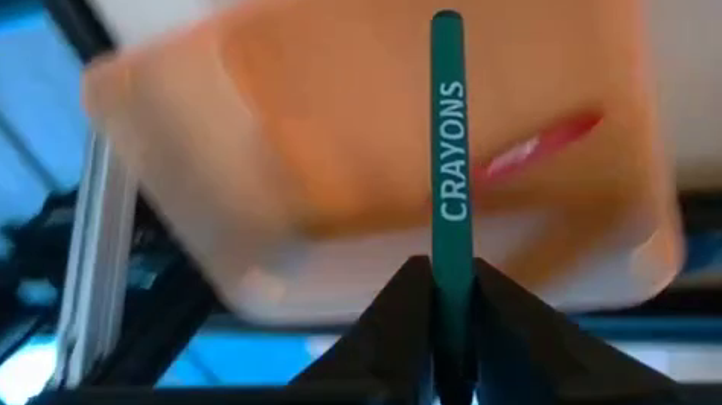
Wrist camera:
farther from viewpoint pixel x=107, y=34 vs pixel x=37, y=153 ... Pixel x=37, y=153
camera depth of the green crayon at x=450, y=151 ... 0.096m
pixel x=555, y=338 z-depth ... 0.067m
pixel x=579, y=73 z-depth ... 0.176m
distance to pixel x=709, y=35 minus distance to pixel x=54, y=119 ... -1.095m
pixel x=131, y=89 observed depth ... 0.193m
